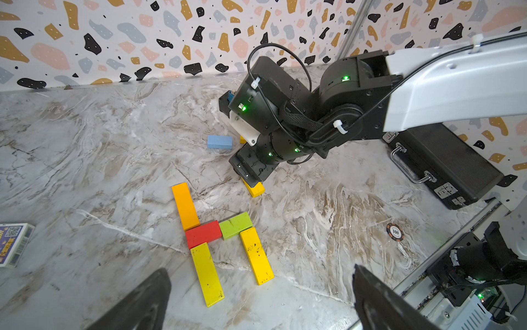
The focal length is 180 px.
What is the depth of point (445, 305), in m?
0.361
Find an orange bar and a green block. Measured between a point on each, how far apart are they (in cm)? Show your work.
Orange bar: at (185, 205), depth ~ 35.6 cm
Green block: at (235, 225), depth ~ 35.4 cm
Gap in the image plane ~ 10.2 cm
Depth gap = 35.6 - 35.4 = 0.2 cm
Total distance = sqrt(gap in the image plane**2 + depth gap**2) = sqrt(10.2**2 + 0.2**2) = 10.2 cm
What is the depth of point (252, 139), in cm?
29.0
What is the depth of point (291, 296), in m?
0.322
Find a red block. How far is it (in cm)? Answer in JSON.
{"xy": [202, 233], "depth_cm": 33.5}
